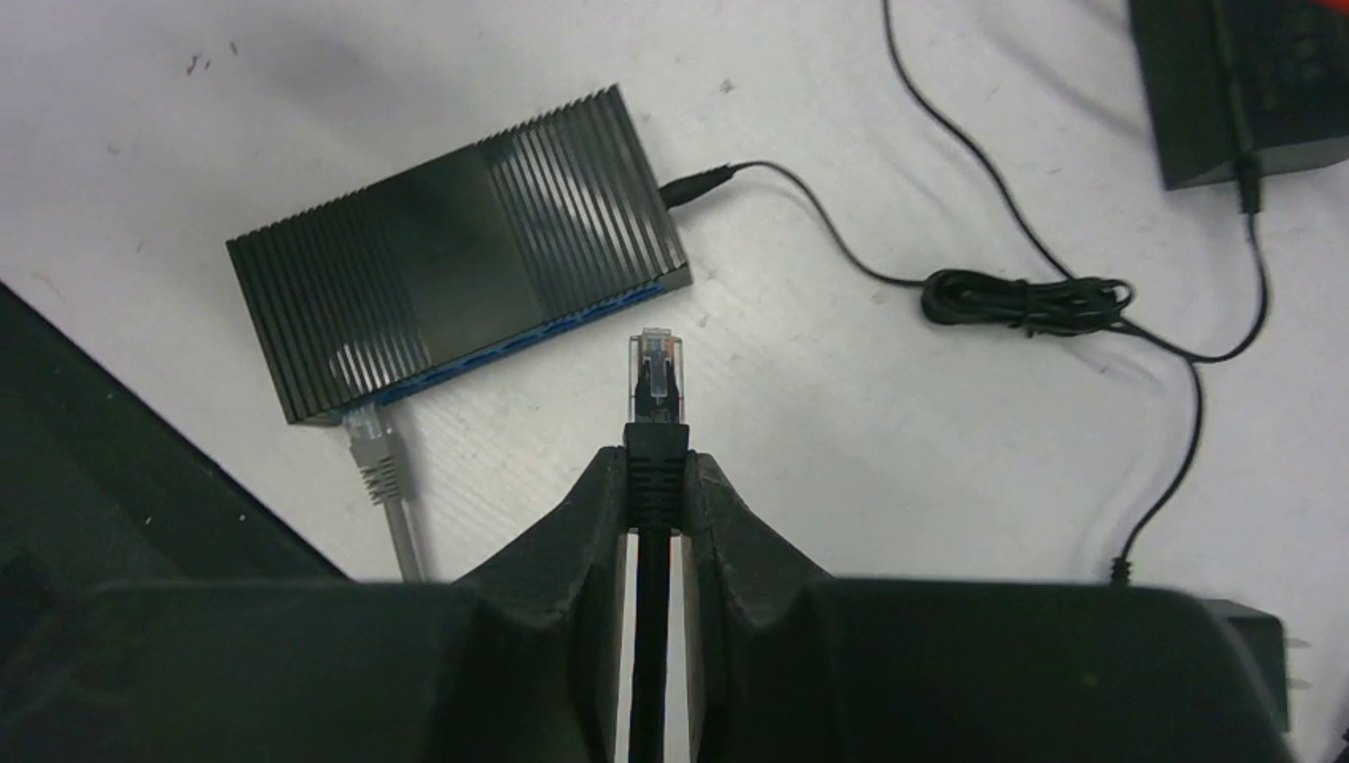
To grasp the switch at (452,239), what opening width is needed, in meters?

Best guess: 0.068 m.

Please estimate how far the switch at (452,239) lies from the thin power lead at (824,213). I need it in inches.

About 5.0 in.

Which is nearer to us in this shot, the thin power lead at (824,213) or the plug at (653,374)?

Going with the plug.

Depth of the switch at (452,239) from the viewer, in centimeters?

I'd say 22.2 cm.

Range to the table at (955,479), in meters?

It's 0.237 m away.

